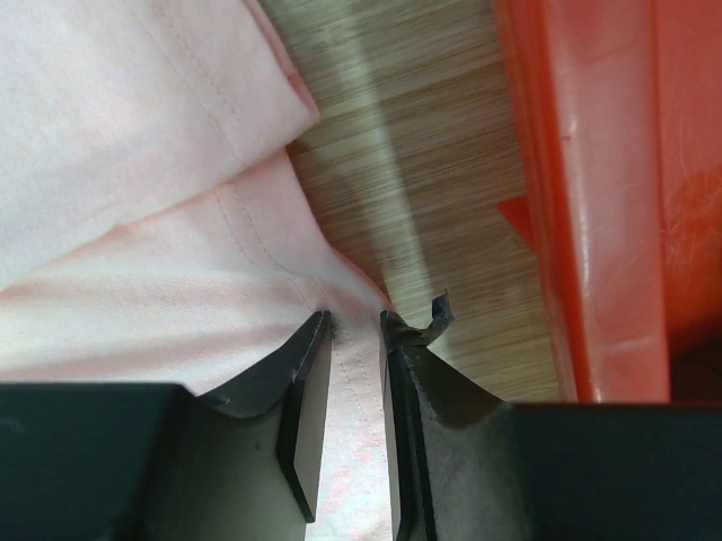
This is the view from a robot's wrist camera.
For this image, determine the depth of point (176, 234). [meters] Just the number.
0.140
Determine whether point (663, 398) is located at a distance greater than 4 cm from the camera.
Yes
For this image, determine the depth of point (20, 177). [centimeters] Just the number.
13.2
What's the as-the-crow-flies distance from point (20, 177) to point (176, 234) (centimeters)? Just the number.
4.8
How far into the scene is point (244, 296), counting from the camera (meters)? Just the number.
0.150
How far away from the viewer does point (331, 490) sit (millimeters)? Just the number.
186
